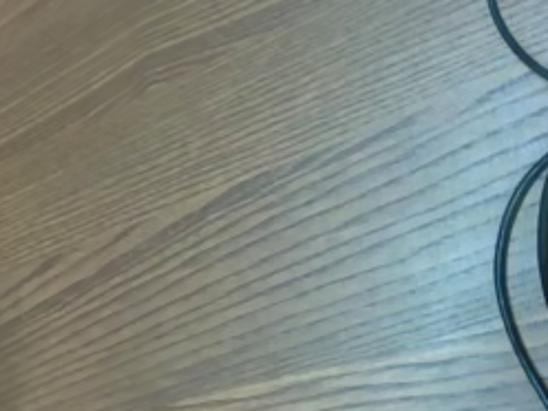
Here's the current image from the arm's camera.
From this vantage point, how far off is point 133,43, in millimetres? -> Close to 474 millimetres.
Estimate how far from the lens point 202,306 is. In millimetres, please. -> Estimated at 451 millimetres.
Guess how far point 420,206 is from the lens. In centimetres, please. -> Its depth is about 39.8 centimetres.
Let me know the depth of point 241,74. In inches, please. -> It's about 17.4 inches away.
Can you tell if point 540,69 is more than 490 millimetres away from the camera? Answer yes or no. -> No
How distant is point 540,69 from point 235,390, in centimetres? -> ~24.8 centimetres
